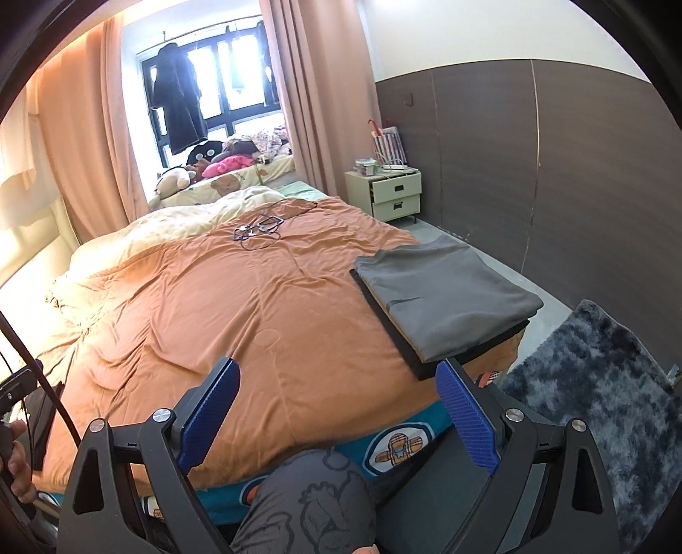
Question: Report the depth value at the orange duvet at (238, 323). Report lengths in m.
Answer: 0.528 m

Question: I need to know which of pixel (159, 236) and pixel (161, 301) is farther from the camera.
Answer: pixel (159, 236)

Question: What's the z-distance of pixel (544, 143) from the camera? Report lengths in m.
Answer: 1.001 m

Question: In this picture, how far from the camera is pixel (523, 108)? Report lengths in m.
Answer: 1.001 m

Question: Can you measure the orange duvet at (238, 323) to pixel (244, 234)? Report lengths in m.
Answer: 0.461 m

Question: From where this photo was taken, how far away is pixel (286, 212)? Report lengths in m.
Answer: 0.993 m

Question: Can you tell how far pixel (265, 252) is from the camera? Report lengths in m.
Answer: 0.760 m

